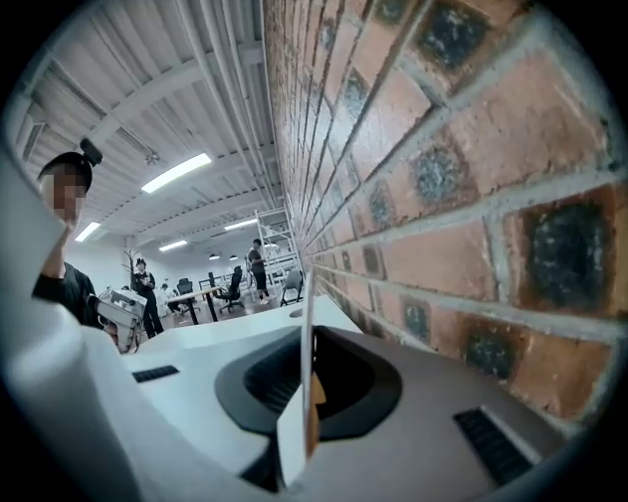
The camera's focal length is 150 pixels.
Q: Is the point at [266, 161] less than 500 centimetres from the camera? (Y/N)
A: Y
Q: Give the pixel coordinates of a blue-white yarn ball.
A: I don't see any blue-white yarn ball in this image.
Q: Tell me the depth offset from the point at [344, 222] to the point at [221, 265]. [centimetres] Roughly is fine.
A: 377 centimetres behind.
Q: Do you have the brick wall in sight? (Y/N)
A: Y
